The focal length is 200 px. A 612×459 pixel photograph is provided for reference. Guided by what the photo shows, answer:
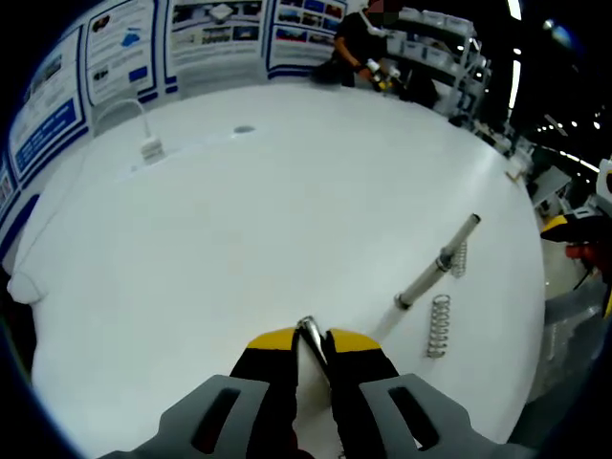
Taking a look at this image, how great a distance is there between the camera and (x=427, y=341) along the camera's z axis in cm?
12.1

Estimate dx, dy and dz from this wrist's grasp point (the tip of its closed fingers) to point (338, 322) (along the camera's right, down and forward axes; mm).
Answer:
(16, 2, 14)

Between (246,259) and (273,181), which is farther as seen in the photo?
(273,181)

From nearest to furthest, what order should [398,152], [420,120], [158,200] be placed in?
1. [158,200]
2. [398,152]
3. [420,120]

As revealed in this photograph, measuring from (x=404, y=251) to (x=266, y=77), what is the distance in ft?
3.31

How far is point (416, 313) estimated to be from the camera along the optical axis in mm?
138

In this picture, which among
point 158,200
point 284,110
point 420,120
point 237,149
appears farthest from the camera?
point 420,120

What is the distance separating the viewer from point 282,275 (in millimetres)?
150

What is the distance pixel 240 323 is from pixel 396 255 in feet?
0.47

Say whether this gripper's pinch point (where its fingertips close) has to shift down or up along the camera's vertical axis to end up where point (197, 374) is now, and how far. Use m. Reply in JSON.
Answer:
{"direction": "down", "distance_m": 0.031}

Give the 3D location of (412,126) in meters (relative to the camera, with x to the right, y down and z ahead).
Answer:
(0.335, -0.349, 0.529)

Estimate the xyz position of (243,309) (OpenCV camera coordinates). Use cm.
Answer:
(-4.5, 5.2, 12.8)

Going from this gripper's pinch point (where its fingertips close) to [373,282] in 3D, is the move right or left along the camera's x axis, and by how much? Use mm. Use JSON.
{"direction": "right", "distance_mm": 48}

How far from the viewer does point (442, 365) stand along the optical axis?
107mm

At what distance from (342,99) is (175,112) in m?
0.58

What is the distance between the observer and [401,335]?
0.12 metres

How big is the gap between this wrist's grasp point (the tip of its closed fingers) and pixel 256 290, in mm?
51

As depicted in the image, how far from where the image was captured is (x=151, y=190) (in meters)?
0.20

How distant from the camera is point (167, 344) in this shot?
0.327 feet

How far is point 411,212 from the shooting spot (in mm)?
219

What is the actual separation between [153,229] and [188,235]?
4.7 centimetres

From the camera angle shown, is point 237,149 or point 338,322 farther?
point 237,149

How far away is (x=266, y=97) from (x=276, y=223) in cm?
58.2

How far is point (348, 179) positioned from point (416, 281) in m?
0.16

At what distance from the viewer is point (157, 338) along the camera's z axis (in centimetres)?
10.0

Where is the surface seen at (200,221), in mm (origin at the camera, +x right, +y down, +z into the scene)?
(-104, -12, 174)

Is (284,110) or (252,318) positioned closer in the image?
(252,318)
